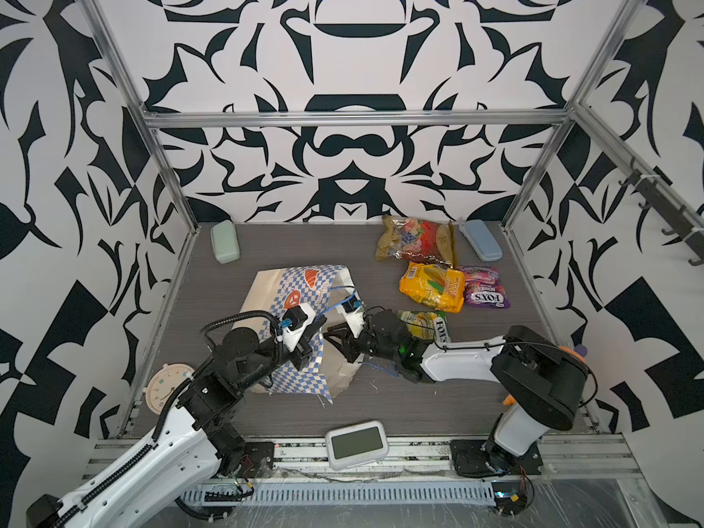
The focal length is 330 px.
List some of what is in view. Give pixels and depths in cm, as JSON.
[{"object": "yellow snack bag", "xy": [442, 287], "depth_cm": 98.9}, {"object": "white digital timer", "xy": [366, 442], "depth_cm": 73.9}]
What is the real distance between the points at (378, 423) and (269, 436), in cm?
26.0
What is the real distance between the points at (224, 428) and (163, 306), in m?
0.556
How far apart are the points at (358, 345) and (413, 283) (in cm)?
33.7
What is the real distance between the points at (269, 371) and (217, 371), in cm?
8.8
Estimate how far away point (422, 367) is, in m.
0.649
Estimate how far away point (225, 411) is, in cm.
52.9
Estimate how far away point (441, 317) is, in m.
0.969
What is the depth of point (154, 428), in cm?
49.8
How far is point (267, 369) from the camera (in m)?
0.590
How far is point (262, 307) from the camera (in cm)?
81.6
